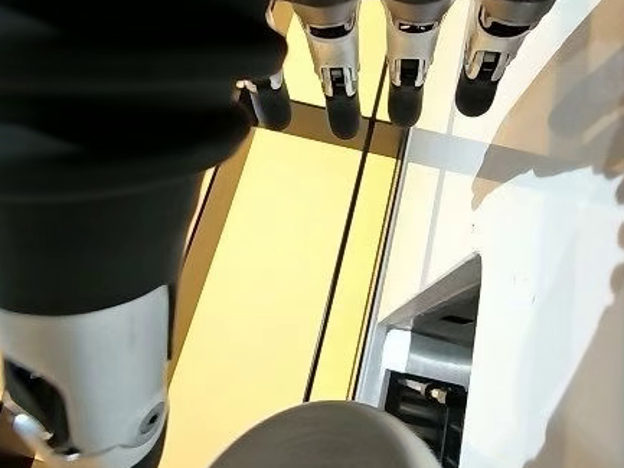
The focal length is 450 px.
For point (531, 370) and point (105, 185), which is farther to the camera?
point (531, 370)

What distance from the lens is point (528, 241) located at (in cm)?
11.5

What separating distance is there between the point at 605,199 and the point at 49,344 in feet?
0.32

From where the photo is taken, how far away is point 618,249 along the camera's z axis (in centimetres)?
7.9

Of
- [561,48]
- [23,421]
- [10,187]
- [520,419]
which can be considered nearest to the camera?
[10,187]

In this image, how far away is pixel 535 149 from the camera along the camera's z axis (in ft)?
0.42

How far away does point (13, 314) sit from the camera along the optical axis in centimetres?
6.3

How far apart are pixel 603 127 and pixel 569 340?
46 mm

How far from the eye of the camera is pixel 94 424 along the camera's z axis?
0.07 meters

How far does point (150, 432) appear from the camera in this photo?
0.267 feet

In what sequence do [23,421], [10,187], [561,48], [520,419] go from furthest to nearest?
[561,48] > [520,419] > [23,421] > [10,187]

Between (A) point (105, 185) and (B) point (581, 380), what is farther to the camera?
(B) point (581, 380)

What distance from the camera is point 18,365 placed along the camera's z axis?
0.223 feet

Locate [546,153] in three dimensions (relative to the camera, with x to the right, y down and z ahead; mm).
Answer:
(64, -22, 120)

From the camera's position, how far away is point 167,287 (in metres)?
0.07

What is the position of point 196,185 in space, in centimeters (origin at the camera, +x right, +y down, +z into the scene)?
(-1.6, -0.7, 6.5)

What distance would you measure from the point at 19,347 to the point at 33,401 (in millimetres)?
10

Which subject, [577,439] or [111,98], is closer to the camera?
[111,98]

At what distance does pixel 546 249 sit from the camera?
10.4cm

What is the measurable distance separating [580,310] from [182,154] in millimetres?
78

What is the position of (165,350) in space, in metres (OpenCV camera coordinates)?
(-0.024, 0.019, 0.077)

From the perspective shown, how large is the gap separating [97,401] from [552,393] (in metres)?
0.08
